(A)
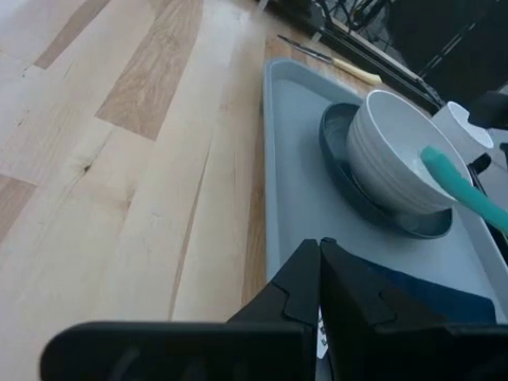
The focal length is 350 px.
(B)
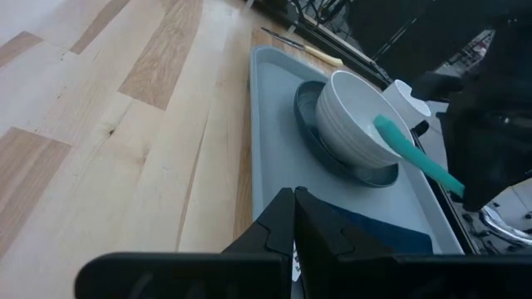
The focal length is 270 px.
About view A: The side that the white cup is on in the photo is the right.
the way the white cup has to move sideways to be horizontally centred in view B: left.
